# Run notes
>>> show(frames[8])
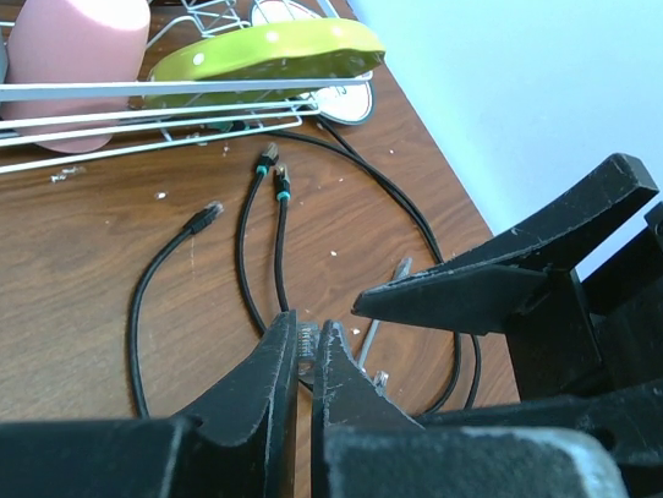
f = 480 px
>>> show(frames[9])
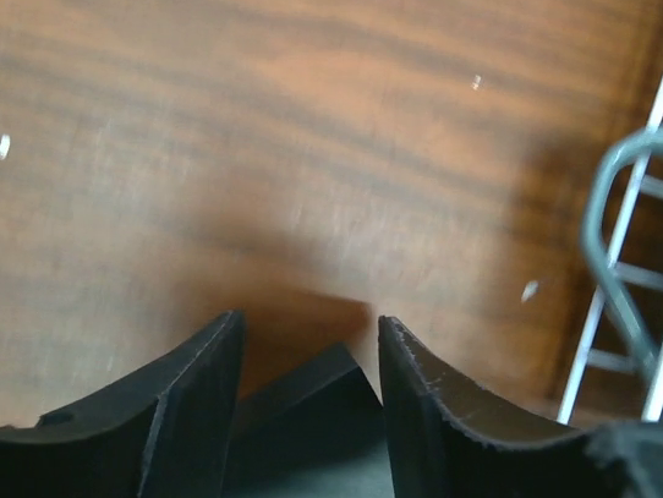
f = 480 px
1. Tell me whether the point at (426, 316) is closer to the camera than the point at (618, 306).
Nope
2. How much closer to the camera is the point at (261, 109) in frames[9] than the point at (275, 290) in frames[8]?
27.6 centimeters
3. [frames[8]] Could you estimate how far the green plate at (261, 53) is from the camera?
Roughly 29.0 centimeters
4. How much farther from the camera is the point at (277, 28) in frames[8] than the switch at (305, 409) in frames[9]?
16.5 centimeters
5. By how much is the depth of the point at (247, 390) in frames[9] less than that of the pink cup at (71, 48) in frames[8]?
11.3 centimeters
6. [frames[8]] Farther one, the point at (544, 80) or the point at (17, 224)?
The point at (544, 80)
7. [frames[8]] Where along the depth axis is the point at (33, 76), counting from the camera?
Roughly 28.0 centimeters
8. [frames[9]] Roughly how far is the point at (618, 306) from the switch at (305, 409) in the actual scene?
Roughly 9.7 centimeters
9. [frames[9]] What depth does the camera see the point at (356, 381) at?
Roughly 12.8 centimeters
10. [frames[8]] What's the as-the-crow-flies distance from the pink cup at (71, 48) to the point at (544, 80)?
Roughly 67.0 centimeters
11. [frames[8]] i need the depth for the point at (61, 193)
Roughly 33.4 centimeters
